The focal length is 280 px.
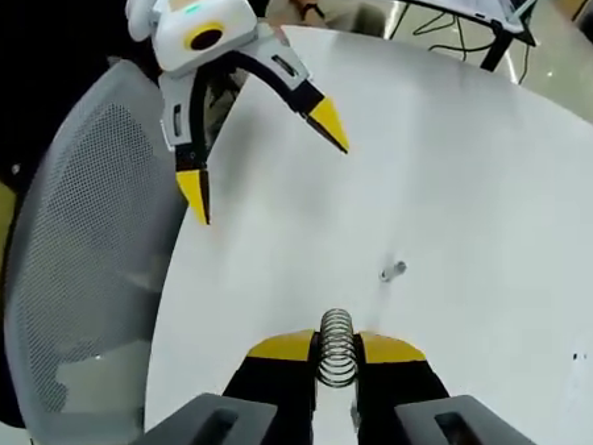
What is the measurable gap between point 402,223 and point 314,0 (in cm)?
66.1

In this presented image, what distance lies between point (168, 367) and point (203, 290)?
0.11 m

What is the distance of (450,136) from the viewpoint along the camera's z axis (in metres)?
0.34

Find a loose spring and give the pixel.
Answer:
(339, 362)

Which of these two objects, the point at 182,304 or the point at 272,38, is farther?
the point at 182,304

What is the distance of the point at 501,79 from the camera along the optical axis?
36.6 cm

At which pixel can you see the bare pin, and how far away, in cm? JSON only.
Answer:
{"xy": [392, 273], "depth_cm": 24.1}

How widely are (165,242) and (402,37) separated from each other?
2.662ft

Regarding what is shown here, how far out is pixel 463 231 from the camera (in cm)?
29.5

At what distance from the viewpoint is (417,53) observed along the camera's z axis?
38.9cm

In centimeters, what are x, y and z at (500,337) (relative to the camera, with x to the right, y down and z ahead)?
(24.0, 14.5, 25.1)

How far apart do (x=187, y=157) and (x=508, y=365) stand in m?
0.42

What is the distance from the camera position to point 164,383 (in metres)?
0.27

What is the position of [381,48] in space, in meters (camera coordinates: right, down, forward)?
(0.138, -0.301, 0.396)

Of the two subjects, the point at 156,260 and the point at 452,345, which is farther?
the point at 156,260

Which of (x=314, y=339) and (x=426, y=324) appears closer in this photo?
(x=314, y=339)

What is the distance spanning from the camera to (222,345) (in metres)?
0.28

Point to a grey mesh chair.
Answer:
(83, 260)

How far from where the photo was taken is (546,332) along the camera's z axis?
24.1cm

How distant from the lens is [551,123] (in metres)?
0.33
